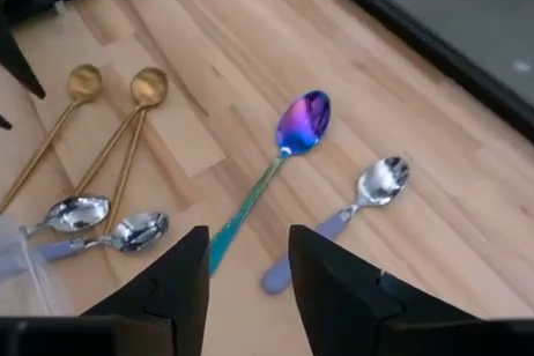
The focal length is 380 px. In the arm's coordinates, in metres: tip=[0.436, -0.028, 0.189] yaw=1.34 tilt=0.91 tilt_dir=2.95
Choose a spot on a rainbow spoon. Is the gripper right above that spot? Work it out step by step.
Rainbow spoon: at (290, 147)
Spot straight below the gripper: (246, 339)
Gap right in the image ≈ 0.046 m
Gap up in the image ≈ 0.164 m
Image right, in the arm's axes = (cos(yaw), sin(yaw)) = (cos(1.34), sin(1.34)) = (0.229, 0.973)
Image up, in the arm's axes = (-sin(yaw), cos(yaw)) = (-0.973, 0.229)
Move = gap right × image right + gap up × image up = 0.046 × (0.229, 0.973) + 0.164 × (-0.973, 0.229) = (-0.149, 0.082) m
Goal = tip + move = (0.436, -0.028) + (-0.149, 0.082) = (0.287, 0.054) m
Distance to move = √((-0.149)² + 0.082²) = 0.170 m
Lined up (within 0.02 m)? 0.170 ≥ 0.02, so no
